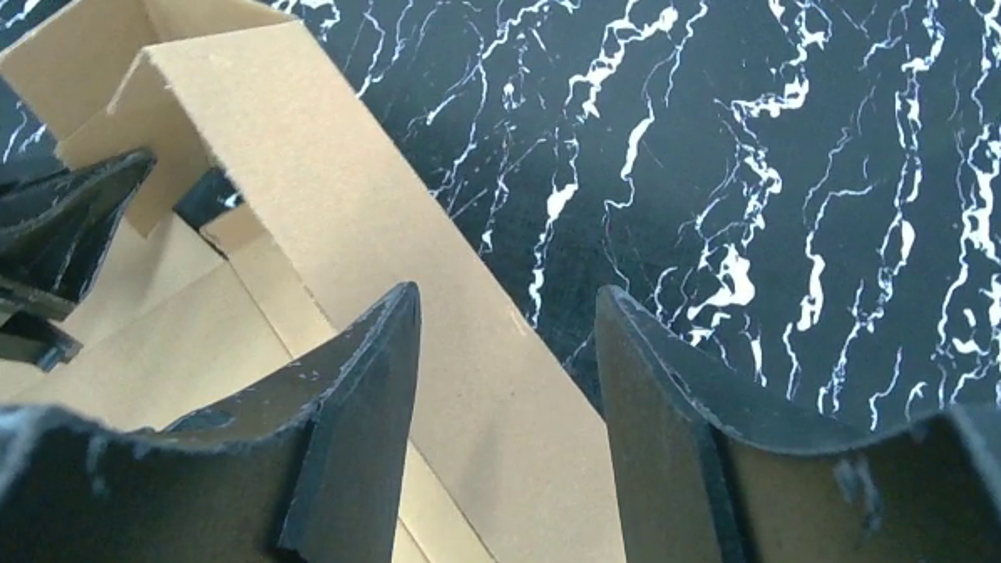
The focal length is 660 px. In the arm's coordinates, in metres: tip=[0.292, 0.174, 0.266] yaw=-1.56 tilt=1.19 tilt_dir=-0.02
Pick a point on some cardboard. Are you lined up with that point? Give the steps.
Cardboard: pixel (159, 61)
Where the gripper would land if lowered vertically: (490, 339)
Gap right in the image ≈ -0.104 m
Gap up in the image ≈ 0.079 m
Image right, in the arm's axes = (cos(yaw), sin(yaw)) = (cos(-1.56), sin(-1.56)) = (0.011, -1.000)
Image up, in the arm's axes = (-sin(yaw), cos(yaw)) = (1.000, 0.011)
Move = gap right × image right + gap up × image up = -0.104 × (0.011, -1.000) + 0.079 × (1.000, 0.011) = (0.078, 0.105) m
Goal = tip + move = (0.292, 0.174) + (0.078, 0.105) = (0.370, 0.279) m
Length of the move = √(0.078² + 0.105²) = 0.131 m
Lined up (within 0.02 m)? 0.131 ≥ 0.02, so no
